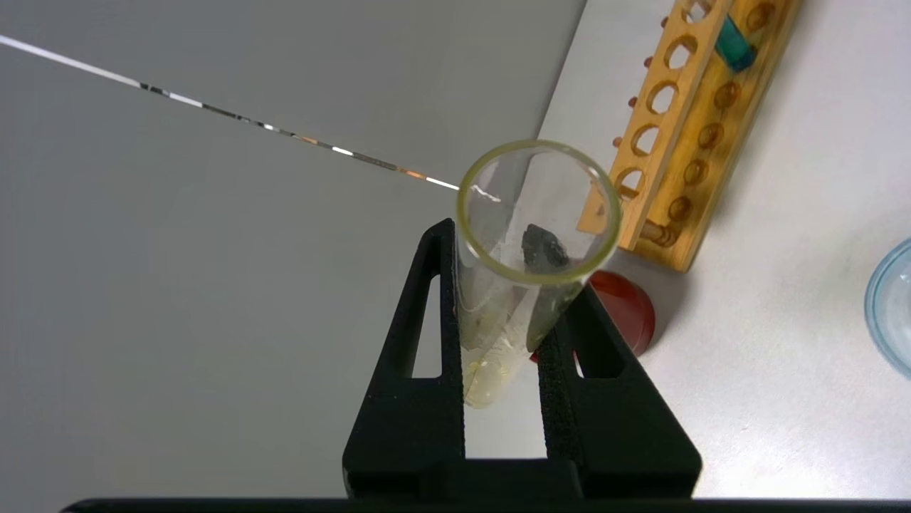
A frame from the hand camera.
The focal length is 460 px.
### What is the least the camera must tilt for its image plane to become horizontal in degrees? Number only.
54

